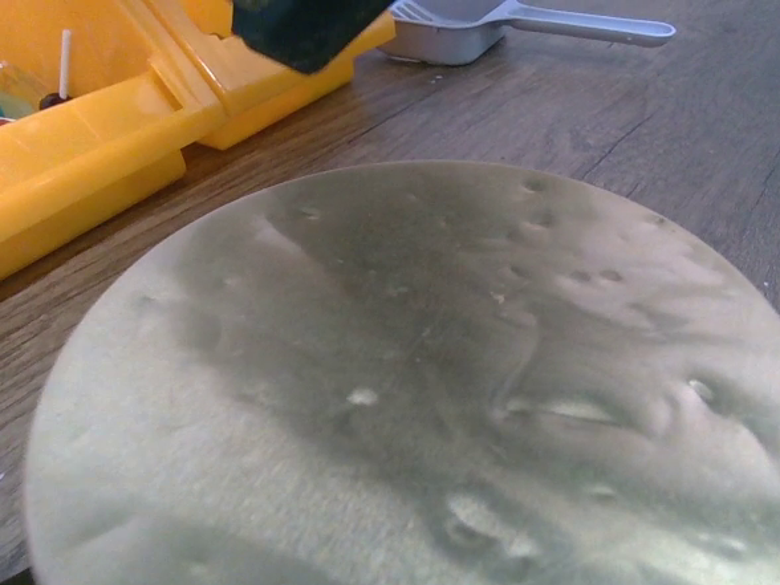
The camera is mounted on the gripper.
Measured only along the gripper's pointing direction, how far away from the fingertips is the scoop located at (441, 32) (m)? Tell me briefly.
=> The scoop located at (441, 32): 0.26 meters.
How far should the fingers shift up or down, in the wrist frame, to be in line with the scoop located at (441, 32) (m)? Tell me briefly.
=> Move 0.10 meters up.
